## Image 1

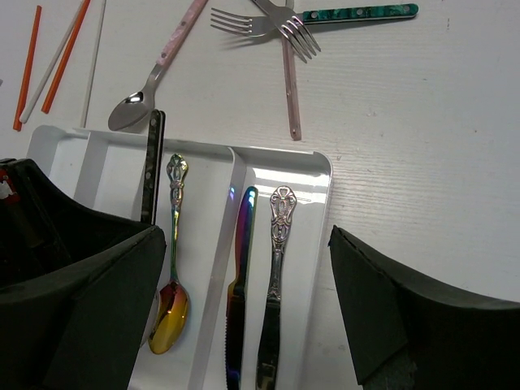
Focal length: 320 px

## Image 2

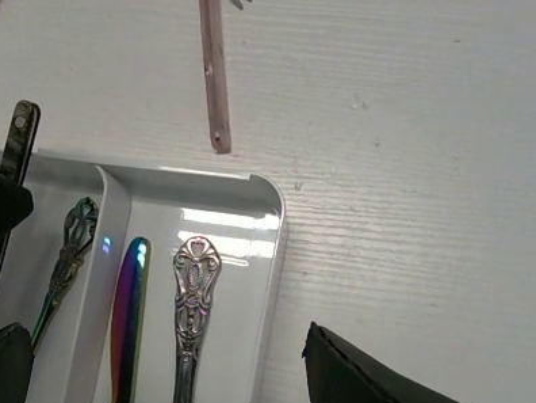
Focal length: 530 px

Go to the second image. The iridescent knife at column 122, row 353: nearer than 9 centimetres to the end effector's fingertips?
no
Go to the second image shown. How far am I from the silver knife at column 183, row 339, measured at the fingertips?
Roughly 14.4 centimetres.
